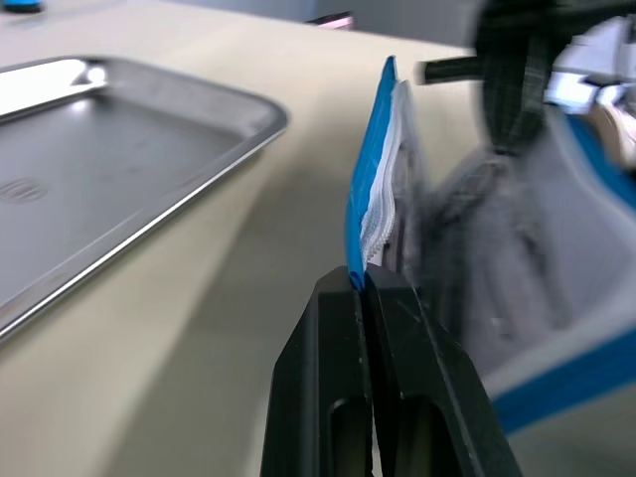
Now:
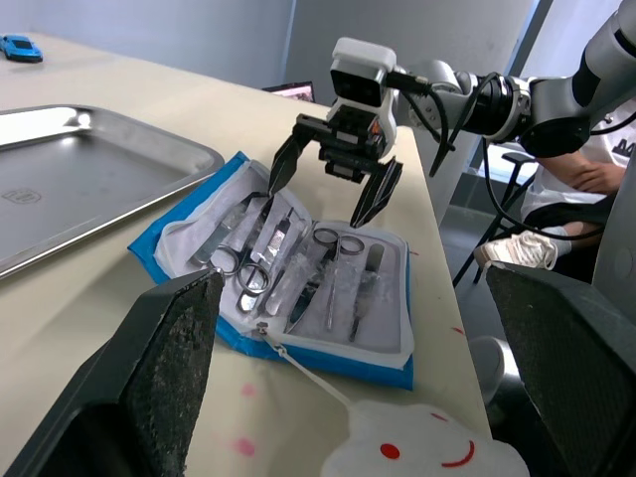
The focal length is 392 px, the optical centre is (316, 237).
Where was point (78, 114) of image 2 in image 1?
[88, 68]
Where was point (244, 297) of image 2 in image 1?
hidden
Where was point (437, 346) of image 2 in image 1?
out of view
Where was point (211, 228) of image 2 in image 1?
moved
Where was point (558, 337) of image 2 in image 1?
on the gripper
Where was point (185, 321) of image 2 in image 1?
on the gripper
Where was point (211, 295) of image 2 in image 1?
on the gripper
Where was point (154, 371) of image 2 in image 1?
on the gripper
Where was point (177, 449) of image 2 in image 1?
on the gripper
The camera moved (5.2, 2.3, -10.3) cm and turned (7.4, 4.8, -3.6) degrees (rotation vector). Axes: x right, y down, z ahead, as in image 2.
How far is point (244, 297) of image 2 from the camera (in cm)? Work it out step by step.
In image 1: hidden, so can't triangulate
Estimated depth ≈ 24.5 cm
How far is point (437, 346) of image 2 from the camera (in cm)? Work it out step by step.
In image 1: out of view, so can't triangulate
Estimated depth ≈ 25.6 cm
